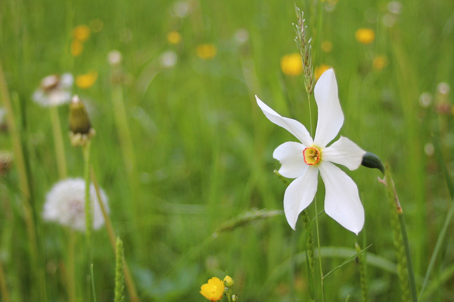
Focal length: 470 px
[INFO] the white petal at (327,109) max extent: 0.029m
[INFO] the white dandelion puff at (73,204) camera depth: 0.318m
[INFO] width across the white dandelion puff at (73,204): 0.042m
